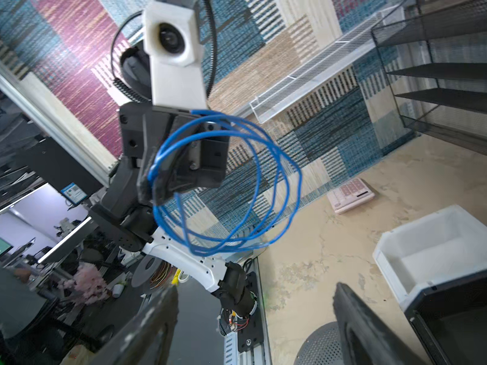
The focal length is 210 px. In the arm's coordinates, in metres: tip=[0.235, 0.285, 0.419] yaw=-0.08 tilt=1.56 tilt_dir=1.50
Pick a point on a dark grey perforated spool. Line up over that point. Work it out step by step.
Dark grey perforated spool: at (321, 351)
Spot straight below the gripper: below the image
Error right in the image ≈ -0.070 m
Error up in the image ≈ 0.128 m
Image right, in the arm's axes = (cos(yaw), sin(yaw)) = (cos(-0.08), sin(-0.08)) = (0.997, -0.080)
Image up, in the arm's axes = (-sin(yaw), cos(yaw)) = (0.080, 0.997)
Move = error right · image right + error up · image up = -0.070 · (0.997, -0.080) + 0.128 · (0.080, 0.997) = (-0.060, 0.133) m
New position = tip + move = (0.235, 0.285) + (-0.060, 0.133) = (0.175, 0.418) m
Length of the move = √((-0.060)² + 0.133²) = 0.146 m
Lined up already (within 0.02 m)? 0.146 ≥ 0.02, so no
